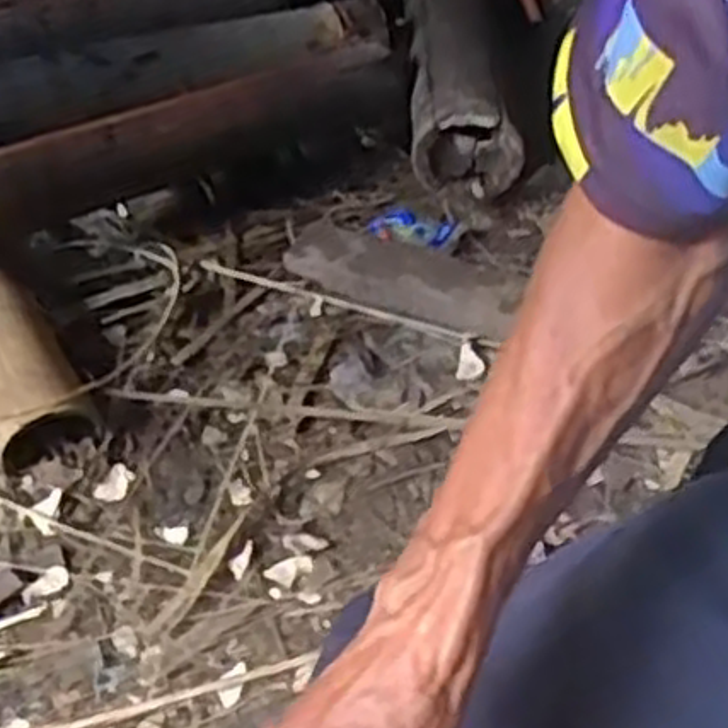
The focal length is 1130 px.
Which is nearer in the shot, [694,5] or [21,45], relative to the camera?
[694,5]

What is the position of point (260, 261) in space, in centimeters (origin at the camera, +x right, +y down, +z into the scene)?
(-9.1, -9.0, 100.4)

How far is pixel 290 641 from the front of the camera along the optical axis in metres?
0.739

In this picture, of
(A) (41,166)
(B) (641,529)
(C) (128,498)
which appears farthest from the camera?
(A) (41,166)

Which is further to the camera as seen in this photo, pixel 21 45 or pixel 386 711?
pixel 21 45

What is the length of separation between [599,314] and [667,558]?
0.149 metres

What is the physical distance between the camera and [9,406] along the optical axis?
2.587 feet

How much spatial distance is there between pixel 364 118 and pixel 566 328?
0.708 meters

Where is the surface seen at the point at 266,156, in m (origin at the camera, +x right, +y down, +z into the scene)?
(-0.086, -0.185, 1.012)

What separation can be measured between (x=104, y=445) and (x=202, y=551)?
112mm

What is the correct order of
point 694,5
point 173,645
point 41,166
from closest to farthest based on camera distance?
point 694,5, point 173,645, point 41,166

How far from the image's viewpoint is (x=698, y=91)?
33.6 cm

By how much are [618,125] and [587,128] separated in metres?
0.017

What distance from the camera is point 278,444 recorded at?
854 millimetres

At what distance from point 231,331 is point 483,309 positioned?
0.208 meters

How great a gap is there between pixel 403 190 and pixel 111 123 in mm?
278

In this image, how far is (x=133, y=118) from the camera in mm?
943

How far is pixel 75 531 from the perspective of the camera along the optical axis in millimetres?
791

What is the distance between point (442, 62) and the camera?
3.298 feet

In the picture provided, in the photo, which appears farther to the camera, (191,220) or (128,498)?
(191,220)

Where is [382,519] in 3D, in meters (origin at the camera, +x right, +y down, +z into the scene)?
(0.013, 0.110, 0.803)

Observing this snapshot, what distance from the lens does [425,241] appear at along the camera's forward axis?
1.007 metres

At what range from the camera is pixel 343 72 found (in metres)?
1.023
